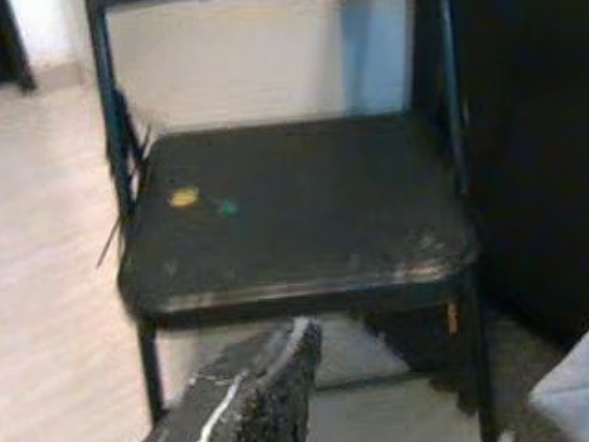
Which is at less depth: the spot at [131, 317] or the spot at [383, 115]? the spot at [131, 317]
need distance the chair located at [284, 214] to the spot at [4, 356]
Give it in metres. 0.641 m
From this vantage point, how far off is the chair located at [284, 214], in metres? 0.859 m
Camera distance of the spot at [4, 356], in metres? 1.270 m
How far off is the spot at [50, 358] from whoever took this picture, in metres? 1.255 m
